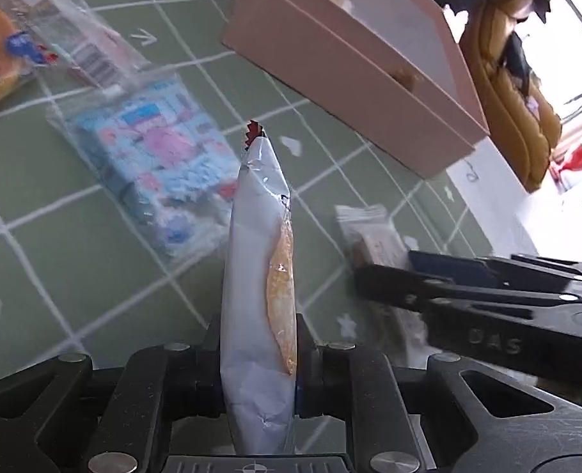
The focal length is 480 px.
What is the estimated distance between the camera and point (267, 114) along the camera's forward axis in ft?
0.958

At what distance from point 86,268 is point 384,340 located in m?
0.167

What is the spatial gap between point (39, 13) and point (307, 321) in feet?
0.683

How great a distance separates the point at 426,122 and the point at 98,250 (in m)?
0.253

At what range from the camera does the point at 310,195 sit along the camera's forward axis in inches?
11.10

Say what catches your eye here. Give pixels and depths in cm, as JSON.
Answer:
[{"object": "rice cracker pack", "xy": [259, 292], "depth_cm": 10.1}]

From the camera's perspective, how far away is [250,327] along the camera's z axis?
0.098 meters

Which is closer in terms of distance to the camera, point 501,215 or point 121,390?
point 121,390

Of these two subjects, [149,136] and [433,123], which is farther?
[433,123]

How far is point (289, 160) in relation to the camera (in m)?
0.285

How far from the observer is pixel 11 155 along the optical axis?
0.173 metres

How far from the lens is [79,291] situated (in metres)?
0.170

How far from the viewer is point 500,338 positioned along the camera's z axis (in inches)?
6.01

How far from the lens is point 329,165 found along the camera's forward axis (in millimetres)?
308

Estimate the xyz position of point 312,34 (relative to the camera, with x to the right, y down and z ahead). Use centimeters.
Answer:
(1.5, -12.7, 28.4)

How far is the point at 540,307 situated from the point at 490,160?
0.385 m

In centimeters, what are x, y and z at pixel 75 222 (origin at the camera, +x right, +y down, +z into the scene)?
(-8.7, -0.5, 18.1)

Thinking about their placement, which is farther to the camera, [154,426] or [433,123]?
[433,123]
